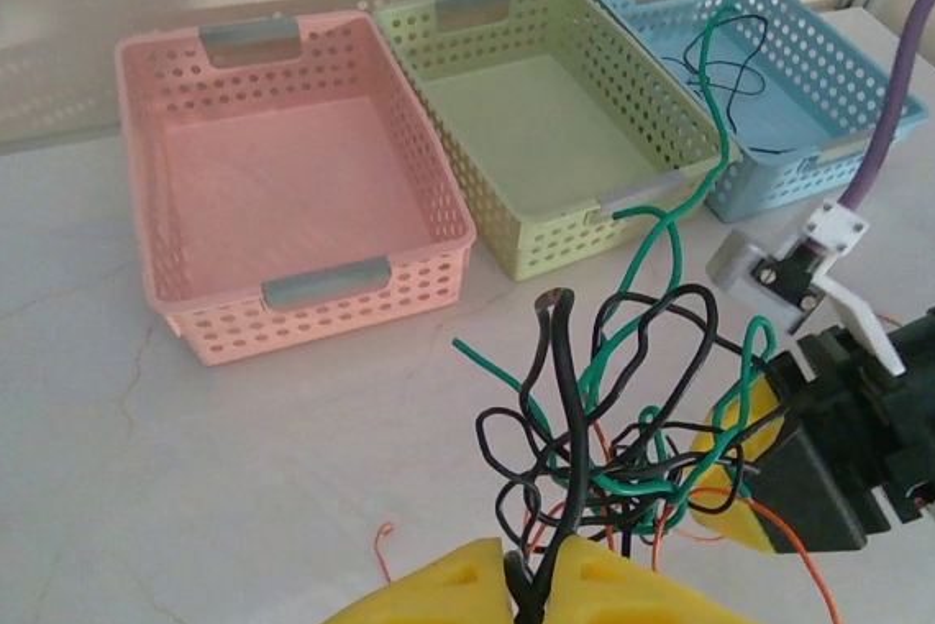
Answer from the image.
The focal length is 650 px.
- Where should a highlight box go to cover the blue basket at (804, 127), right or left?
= right
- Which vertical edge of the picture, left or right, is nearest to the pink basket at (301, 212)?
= left
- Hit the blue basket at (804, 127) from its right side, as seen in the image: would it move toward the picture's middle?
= yes
